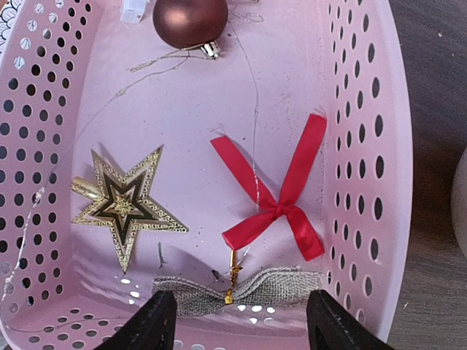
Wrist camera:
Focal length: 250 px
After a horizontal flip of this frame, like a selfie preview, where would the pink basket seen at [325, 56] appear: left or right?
left
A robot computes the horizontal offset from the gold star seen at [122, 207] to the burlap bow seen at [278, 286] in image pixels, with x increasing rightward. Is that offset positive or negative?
positive
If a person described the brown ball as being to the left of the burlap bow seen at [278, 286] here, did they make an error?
no
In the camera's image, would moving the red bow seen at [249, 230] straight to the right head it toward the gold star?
no
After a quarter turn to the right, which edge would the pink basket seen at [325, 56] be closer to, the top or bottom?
bottom
